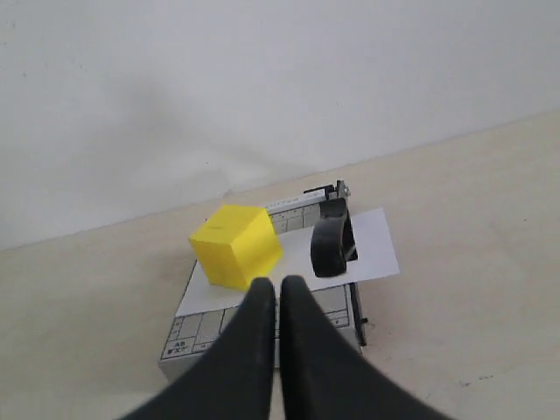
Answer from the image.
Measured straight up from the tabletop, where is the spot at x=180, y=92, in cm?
Its height is 18 cm.
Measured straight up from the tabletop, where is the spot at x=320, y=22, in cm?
Its height is 21 cm.
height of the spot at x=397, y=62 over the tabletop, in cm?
Its height is 13 cm.
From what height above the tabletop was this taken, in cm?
It's 31 cm up.
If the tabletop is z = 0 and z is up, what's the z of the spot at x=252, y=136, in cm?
It's 9 cm up.
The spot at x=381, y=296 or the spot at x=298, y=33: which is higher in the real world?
It's the spot at x=298, y=33.
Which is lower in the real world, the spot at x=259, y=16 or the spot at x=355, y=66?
The spot at x=355, y=66 is lower.
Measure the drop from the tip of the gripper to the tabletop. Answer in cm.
The drop is 23 cm.
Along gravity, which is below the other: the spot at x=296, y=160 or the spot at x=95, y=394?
The spot at x=95, y=394 is lower.
